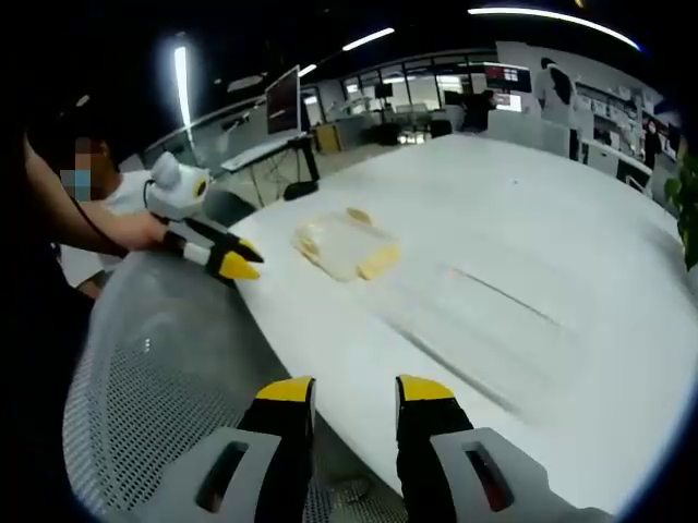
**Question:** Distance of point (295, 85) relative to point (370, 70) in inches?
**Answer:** Approx. 213.3in

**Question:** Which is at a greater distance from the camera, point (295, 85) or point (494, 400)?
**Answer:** Point (295, 85)

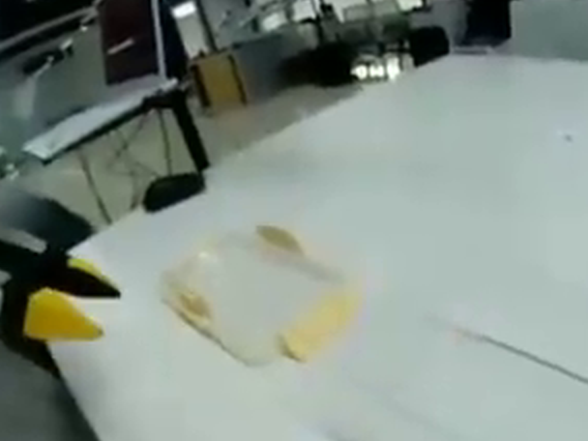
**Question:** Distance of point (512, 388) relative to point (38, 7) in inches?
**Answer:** Approx. 245.0in

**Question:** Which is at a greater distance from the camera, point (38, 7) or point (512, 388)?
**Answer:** Point (38, 7)

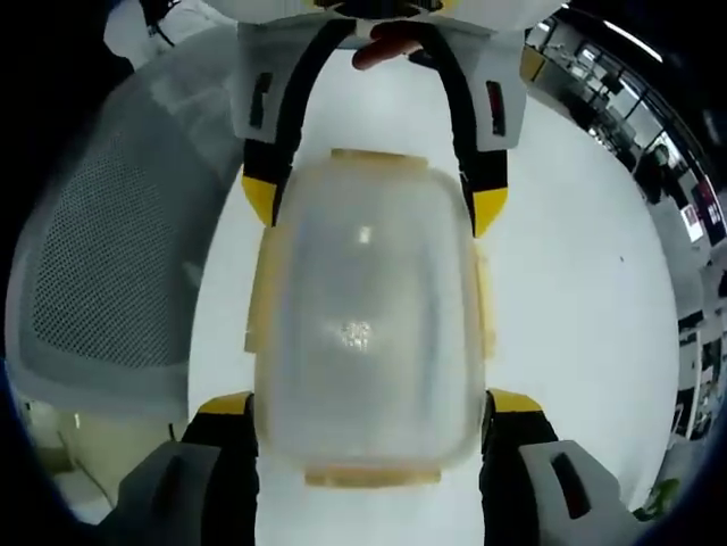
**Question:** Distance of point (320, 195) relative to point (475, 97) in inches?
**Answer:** Approx. 4.5in

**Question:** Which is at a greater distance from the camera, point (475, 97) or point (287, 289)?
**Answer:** Point (287, 289)

